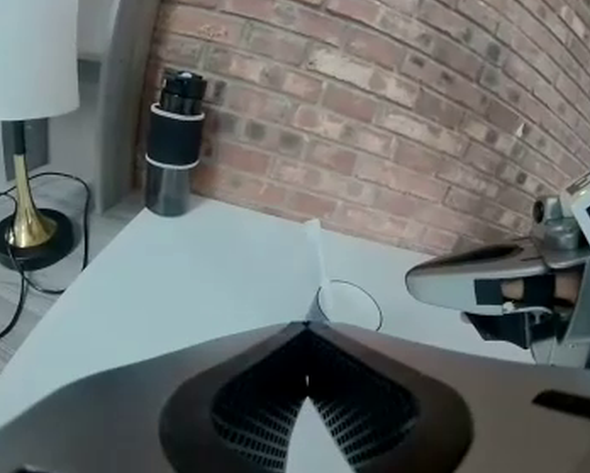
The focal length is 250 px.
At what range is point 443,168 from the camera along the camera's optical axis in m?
0.524

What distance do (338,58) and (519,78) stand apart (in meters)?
0.442

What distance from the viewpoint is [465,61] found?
1.289 feet

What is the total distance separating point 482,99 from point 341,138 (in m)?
0.338

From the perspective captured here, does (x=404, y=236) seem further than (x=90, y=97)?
Yes

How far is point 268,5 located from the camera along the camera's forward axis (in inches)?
13.57

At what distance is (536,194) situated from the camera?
1.862ft

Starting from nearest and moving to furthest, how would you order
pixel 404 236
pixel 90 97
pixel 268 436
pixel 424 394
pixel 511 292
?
pixel 424 394 → pixel 268 436 → pixel 511 292 → pixel 90 97 → pixel 404 236

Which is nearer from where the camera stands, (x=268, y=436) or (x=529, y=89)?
(x=268, y=436)

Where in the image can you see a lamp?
(19, 44)

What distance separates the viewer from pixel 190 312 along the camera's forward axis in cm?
31.3

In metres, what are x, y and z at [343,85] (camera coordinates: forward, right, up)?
(0.428, 0.091, 0.284)

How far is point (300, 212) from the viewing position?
1.894 ft

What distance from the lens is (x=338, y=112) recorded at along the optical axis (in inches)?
18.00

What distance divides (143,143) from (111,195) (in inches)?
5.11

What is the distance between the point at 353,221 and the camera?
593 millimetres

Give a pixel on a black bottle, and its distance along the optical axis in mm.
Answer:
(172, 119), 343 mm

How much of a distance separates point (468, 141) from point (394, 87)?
0.744 feet

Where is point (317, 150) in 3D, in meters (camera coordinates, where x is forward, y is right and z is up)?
(0.498, 0.046, 0.175)
